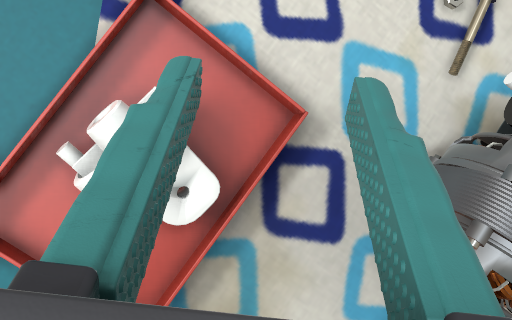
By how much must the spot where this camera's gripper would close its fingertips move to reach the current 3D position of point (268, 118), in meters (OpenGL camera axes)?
(0.000, -0.003, -0.087)

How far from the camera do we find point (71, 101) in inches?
9.04

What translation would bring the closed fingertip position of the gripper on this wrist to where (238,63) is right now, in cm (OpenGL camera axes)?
(-1.6, 2.4, -7.1)

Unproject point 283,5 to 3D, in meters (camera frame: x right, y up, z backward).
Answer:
(0.015, 0.083, -0.254)

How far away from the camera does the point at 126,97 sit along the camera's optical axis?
0.236 meters

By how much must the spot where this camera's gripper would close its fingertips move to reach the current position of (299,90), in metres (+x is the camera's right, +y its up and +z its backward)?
(0.017, 0.013, -0.093)

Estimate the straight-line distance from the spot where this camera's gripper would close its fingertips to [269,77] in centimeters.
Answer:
9.0

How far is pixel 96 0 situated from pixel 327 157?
0.145 metres

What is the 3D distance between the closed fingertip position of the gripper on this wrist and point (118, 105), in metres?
0.078

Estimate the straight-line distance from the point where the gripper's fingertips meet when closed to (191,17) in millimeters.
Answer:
82

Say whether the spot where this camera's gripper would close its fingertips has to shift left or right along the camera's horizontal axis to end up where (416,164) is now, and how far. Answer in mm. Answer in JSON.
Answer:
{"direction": "right", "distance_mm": 33}

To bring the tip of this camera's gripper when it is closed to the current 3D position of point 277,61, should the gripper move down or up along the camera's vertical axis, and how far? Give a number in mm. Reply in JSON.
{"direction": "up", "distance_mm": 28}

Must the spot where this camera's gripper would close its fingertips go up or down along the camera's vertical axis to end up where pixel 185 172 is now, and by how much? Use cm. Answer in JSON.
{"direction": "down", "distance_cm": 3.1}

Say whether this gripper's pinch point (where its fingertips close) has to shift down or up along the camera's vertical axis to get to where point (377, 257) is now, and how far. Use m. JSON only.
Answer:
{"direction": "down", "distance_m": 0.047}

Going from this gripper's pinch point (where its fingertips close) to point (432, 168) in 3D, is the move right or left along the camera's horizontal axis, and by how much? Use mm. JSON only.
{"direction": "right", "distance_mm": 37}

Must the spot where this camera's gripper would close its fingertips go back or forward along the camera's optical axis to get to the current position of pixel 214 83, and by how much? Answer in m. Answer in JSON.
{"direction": "forward", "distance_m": 0.079}

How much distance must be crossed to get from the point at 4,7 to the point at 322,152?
0.174 meters

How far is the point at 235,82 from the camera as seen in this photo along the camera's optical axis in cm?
24.8

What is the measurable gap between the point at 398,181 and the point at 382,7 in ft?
0.604

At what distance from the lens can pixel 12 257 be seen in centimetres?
21.4
